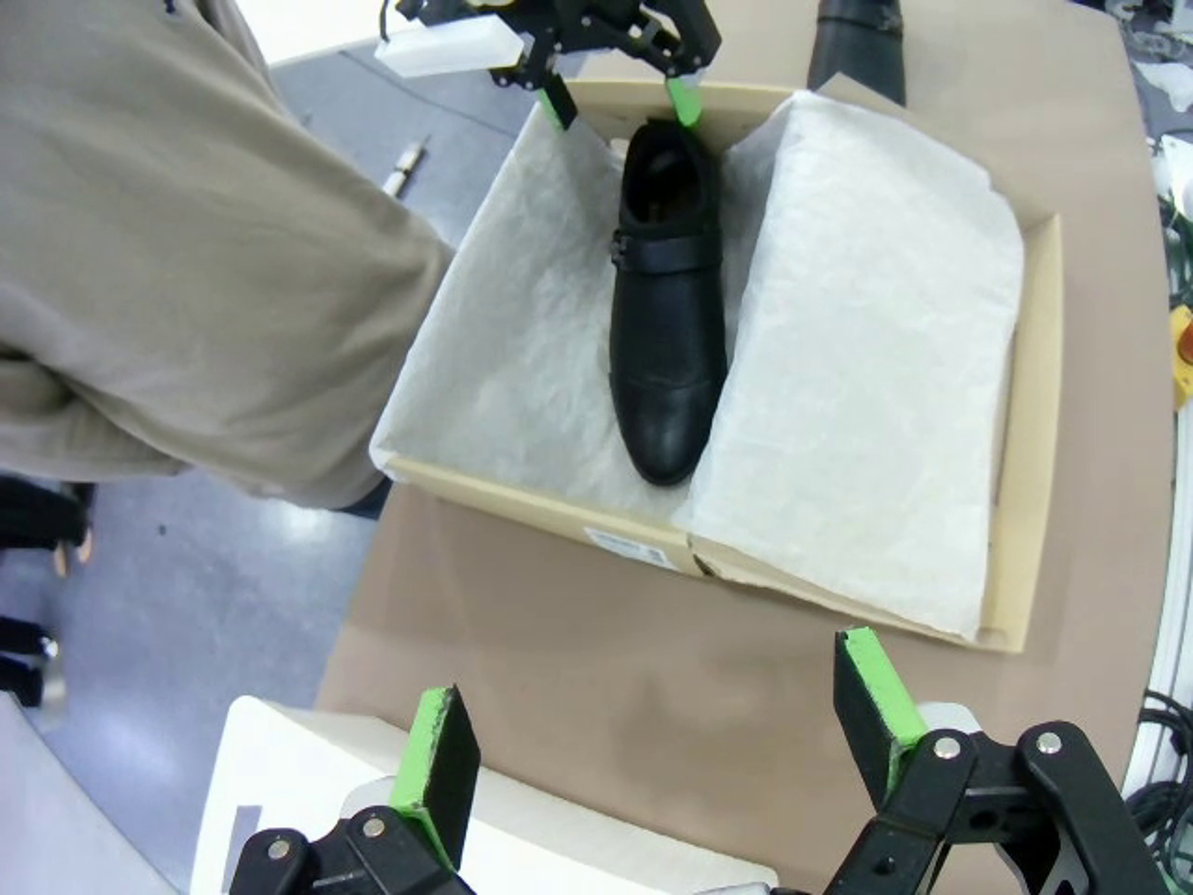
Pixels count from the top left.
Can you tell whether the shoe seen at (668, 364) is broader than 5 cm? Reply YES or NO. YES.
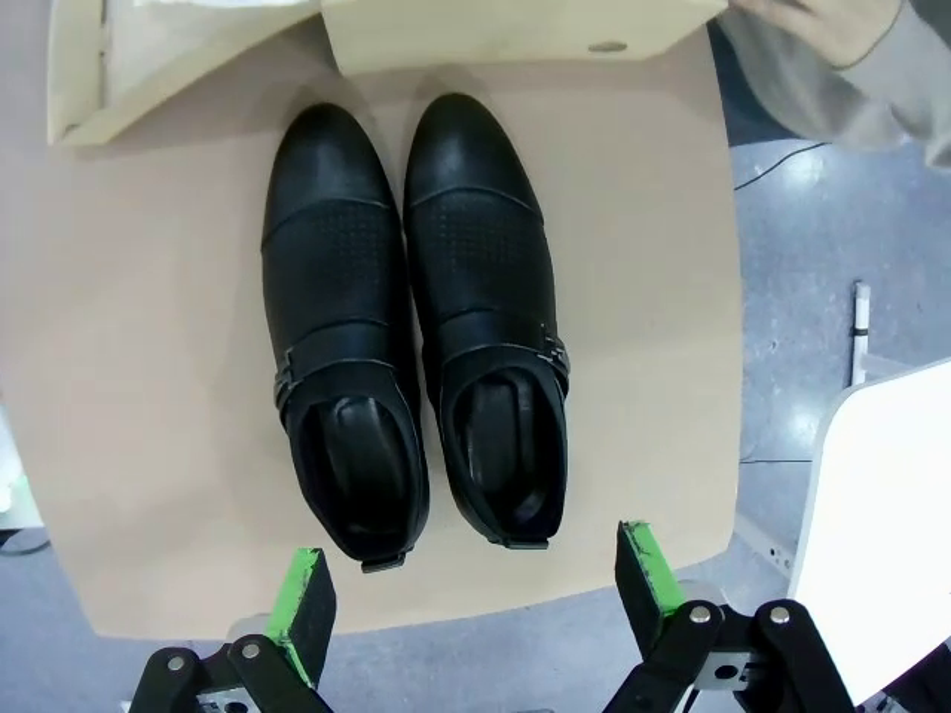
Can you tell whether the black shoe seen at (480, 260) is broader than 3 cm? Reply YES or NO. YES.
